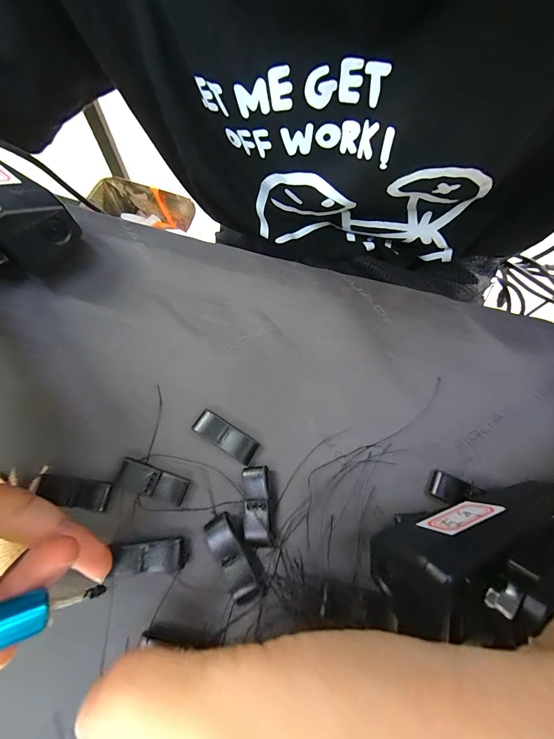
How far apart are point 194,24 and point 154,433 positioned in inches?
8.12

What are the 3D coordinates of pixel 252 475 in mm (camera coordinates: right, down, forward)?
(-10, 43, 121)

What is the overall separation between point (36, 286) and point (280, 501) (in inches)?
6.02

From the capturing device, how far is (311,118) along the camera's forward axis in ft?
0.583

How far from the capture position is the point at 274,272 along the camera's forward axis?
15.2cm

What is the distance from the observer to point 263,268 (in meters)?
0.153

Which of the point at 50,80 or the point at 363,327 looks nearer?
the point at 363,327

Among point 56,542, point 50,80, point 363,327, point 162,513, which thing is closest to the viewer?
point 56,542

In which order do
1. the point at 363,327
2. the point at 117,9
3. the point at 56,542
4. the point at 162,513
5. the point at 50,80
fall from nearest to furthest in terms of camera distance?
the point at 56,542 < the point at 162,513 < the point at 363,327 < the point at 117,9 < the point at 50,80

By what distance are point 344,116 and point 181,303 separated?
0.148 m

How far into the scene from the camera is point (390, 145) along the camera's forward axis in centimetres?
16.7

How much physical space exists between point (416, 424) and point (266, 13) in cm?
21.2

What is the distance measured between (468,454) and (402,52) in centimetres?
19.6

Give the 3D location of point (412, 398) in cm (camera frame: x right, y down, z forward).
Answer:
(6.1, 1.3, 13.5)

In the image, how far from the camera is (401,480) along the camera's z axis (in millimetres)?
125

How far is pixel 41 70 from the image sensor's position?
7.36 inches

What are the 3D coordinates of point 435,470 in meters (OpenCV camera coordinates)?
(0.067, 0.043, 0.126)

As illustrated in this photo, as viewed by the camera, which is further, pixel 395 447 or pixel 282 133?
pixel 282 133

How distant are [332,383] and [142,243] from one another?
0.403ft

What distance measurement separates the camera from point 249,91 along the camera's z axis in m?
0.168

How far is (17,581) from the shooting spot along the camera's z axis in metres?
0.083

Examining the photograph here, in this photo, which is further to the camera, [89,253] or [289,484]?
[89,253]

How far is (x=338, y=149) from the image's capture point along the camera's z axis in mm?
189
